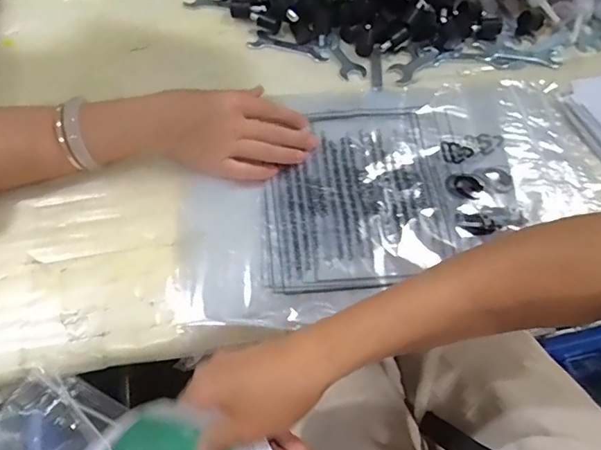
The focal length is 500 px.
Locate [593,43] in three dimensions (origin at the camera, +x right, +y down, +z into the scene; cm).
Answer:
(32.7, -20.4, 57.1)

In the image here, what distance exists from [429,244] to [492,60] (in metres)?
0.25

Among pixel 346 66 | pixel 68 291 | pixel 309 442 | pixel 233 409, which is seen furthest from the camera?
pixel 346 66

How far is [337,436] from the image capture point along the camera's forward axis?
0.45 meters

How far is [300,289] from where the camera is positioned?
41.8 cm

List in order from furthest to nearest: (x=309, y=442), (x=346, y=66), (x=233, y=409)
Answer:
(x=346, y=66)
(x=309, y=442)
(x=233, y=409)

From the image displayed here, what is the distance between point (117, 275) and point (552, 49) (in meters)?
0.52

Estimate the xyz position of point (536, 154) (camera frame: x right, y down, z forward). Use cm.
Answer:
(22.6, -6.7, 48.7)

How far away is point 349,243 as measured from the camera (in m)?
0.44

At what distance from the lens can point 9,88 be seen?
0.52m

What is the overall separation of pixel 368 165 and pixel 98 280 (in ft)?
0.86

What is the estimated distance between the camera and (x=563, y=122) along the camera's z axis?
0.51 m

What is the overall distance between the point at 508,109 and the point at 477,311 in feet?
0.90

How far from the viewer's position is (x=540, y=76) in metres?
0.55

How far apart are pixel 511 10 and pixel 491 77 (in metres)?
0.11

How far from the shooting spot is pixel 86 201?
1.461 ft

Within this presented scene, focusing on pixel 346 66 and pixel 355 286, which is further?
pixel 346 66

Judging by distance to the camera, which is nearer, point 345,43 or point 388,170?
point 388,170

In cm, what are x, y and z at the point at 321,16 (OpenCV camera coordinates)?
(2.3, -22.6, 54.4)

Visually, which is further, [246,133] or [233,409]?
[246,133]

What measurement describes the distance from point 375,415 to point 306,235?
0.622 ft

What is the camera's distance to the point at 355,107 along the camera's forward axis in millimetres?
510

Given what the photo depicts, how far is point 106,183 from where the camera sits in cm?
45.0
